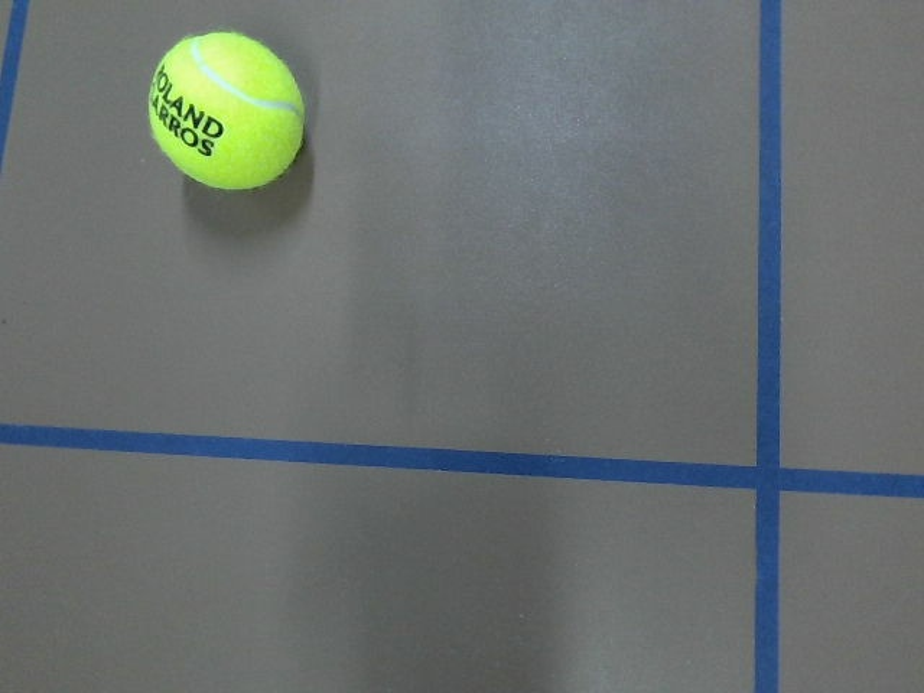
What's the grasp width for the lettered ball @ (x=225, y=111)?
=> roughly 68 millimetres
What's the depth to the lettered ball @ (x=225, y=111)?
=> roughly 284 millimetres
